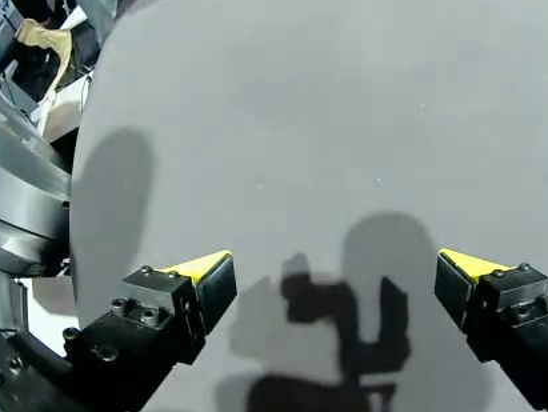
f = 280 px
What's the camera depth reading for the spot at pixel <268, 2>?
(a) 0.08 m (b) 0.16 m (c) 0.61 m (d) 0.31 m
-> d
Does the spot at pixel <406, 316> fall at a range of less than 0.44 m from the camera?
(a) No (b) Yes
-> b
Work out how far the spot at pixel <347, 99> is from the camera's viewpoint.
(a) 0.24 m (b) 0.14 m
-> a
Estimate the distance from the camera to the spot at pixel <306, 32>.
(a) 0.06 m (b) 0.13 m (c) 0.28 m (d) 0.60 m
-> c
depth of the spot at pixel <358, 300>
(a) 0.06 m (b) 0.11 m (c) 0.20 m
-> c
